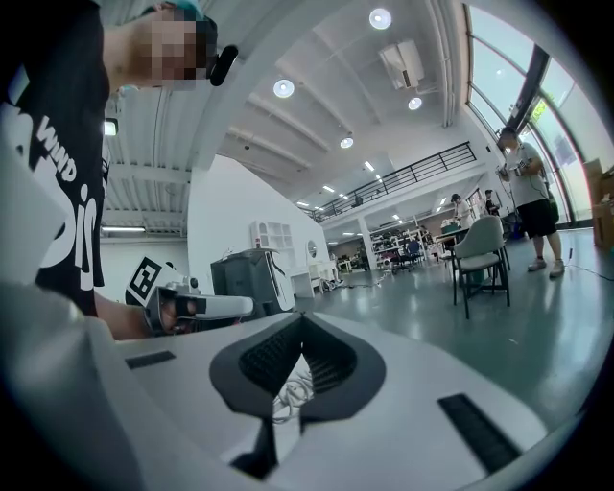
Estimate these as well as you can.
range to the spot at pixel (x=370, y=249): 17.4 feet.
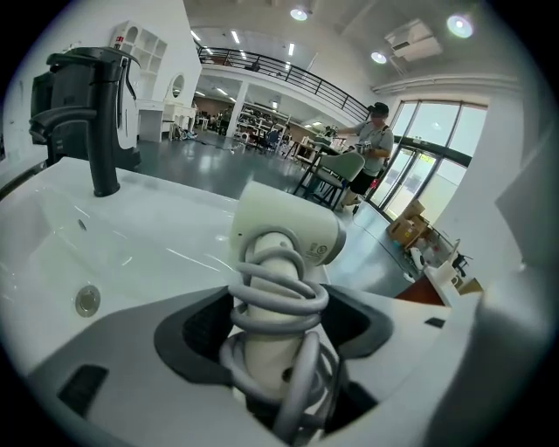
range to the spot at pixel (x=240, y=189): 4.3 feet.
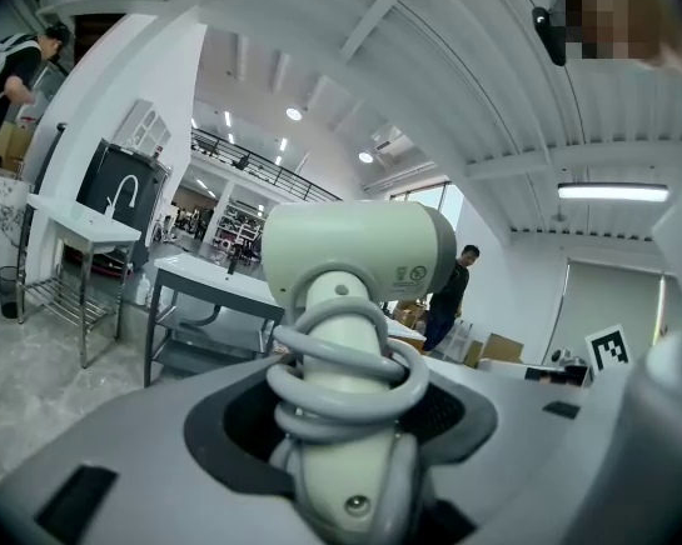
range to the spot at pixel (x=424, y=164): 15.3 feet.
